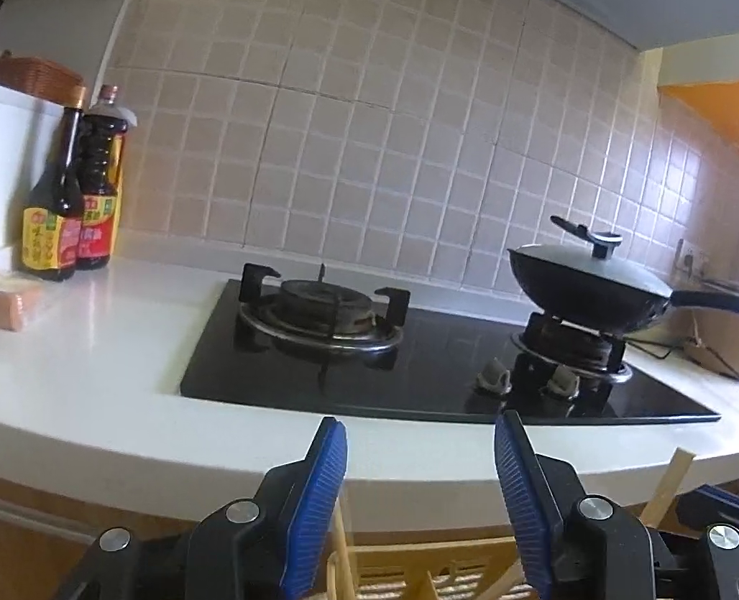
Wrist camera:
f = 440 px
Query: From the camera, how far is the surface at x=234, y=394?
Result: 34.5 centimetres
Query: The surface at x=74, y=101 nearer to the lens than the surface at x=259, y=16?
Result: yes
Query: Estimate the distance between the camera and the surface at x=504, y=167.
Result: 86.3 centimetres
Query: The surface at x=374, y=420 is how far from the camera?
Result: 35.9 centimetres
